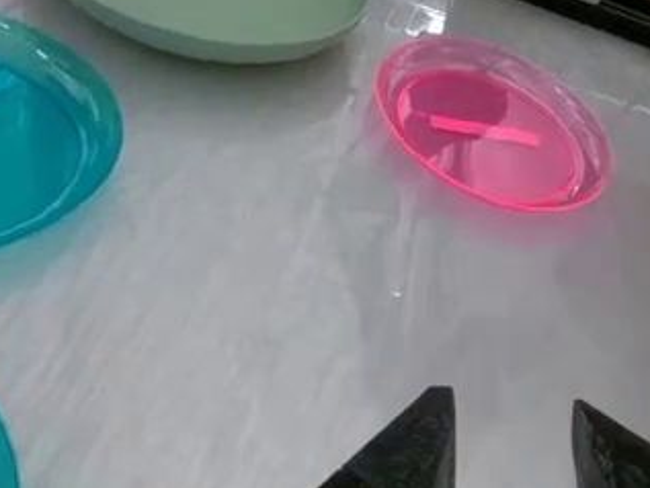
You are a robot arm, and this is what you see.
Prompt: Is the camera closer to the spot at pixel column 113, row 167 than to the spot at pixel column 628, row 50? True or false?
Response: true

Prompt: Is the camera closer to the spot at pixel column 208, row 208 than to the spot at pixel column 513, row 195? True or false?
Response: true

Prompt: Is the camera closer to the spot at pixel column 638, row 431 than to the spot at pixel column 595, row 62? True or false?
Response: true

